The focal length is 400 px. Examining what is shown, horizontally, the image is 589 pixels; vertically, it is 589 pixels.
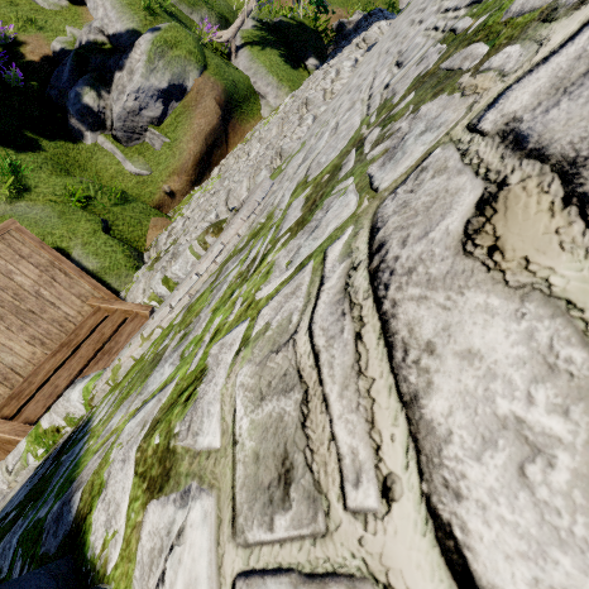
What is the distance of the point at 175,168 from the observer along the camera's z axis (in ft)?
34.7

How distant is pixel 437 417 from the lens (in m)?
0.57

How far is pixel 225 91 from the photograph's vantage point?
10.7 meters

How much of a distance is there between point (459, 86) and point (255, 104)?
12191mm

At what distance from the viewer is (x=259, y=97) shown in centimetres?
1232

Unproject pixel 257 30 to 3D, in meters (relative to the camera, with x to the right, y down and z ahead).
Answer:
(-1.34, -9.50, 13.95)

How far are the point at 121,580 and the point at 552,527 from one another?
1.07 m

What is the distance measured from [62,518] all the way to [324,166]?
2.07 meters

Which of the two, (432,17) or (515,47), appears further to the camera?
(432,17)

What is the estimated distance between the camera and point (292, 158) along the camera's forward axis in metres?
5.19

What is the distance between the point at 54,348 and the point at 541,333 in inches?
271

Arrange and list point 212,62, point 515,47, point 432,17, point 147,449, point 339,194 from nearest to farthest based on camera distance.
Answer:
point 515,47 → point 147,449 → point 339,194 → point 432,17 → point 212,62

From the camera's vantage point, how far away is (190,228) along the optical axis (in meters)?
7.92

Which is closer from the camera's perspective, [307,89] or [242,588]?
[242,588]

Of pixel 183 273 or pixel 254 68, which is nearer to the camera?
pixel 183 273

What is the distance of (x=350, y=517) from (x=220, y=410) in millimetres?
471

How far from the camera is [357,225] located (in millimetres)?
1067

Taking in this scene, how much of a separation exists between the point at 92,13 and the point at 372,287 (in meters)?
13.1

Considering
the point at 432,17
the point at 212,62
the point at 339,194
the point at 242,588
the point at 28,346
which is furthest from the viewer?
the point at 212,62

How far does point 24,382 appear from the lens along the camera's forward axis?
18.5 feet

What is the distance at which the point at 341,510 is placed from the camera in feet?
2.10

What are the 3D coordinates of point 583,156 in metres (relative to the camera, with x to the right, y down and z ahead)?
(0.39, -0.19, 0.54)

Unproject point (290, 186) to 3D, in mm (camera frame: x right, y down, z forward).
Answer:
(-34, -845, 3082)
